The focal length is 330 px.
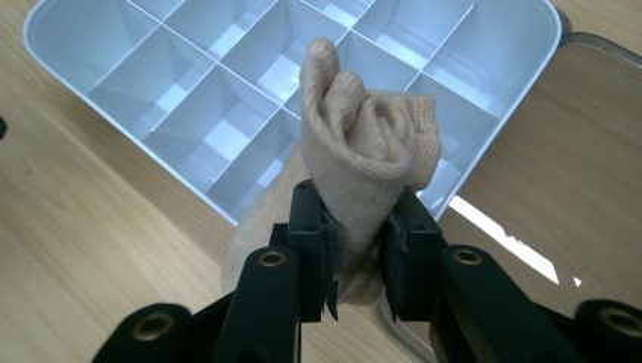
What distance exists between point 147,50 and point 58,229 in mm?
167

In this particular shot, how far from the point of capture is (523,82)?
210mm

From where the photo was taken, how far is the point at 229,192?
24.1 cm

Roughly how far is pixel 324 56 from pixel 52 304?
30.5 cm

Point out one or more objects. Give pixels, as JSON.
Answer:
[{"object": "rolled beige sock", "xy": [364, 152]}]

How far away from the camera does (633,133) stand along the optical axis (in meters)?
0.256

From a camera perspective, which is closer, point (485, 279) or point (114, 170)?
point (485, 279)

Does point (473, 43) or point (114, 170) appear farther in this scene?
point (114, 170)

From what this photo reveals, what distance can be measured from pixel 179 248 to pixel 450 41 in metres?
0.265

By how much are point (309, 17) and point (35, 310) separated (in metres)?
0.318

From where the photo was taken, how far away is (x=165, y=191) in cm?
27.7

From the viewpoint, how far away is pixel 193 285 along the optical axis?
255 mm

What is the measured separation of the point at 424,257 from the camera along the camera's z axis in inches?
2.85

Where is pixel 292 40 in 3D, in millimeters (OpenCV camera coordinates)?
(-25, -129, 299)

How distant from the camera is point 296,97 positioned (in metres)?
0.232

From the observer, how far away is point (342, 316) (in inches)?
9.46

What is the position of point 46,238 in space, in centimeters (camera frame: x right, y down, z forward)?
(-22.9, 4.8, 27.3)

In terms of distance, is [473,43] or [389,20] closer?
[473,43]
